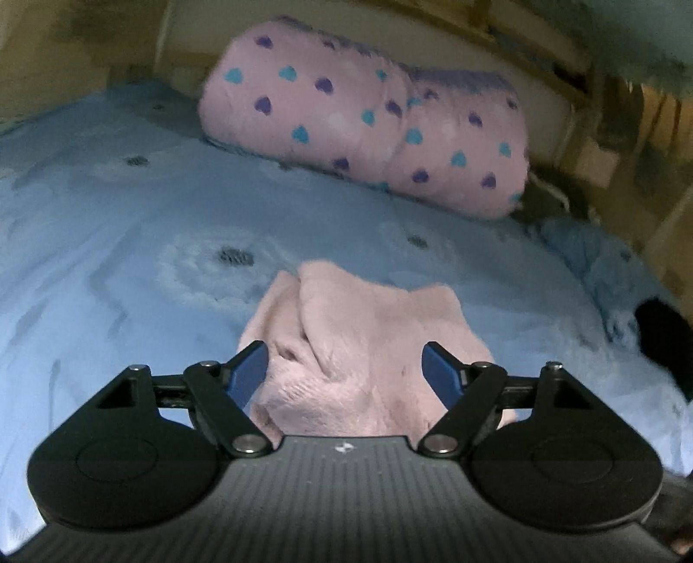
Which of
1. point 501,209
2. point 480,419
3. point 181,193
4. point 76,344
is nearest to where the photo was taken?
point 480,419

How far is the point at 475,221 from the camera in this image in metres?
0.854

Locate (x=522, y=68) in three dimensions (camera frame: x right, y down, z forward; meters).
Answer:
(0.731, -0.845, 1.000)

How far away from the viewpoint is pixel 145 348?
9.15 inches

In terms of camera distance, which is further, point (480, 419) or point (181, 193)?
point (181, 193)

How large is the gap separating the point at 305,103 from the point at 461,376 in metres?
0.690

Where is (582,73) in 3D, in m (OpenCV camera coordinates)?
(1.060, -0.890, 0.948)

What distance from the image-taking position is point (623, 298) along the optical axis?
591mm

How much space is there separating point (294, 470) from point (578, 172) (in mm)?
1577

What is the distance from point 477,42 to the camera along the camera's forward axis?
95.3cm

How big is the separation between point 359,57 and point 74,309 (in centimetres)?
79.1

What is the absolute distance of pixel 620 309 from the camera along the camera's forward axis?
1.838 ft

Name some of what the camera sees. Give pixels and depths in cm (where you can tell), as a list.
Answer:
- small fuzzy pink garment (364, 338)
- crumpled blue blanket (607, 269): 70.1 cm
- blue bedsheet (108, 243): 31.8 cm

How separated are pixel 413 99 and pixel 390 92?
0.061 m

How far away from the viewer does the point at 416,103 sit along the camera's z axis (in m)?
0.695

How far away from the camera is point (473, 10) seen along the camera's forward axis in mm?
887

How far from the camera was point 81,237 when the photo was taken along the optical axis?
0.306 m

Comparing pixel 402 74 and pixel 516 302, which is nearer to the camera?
pixel 516 302
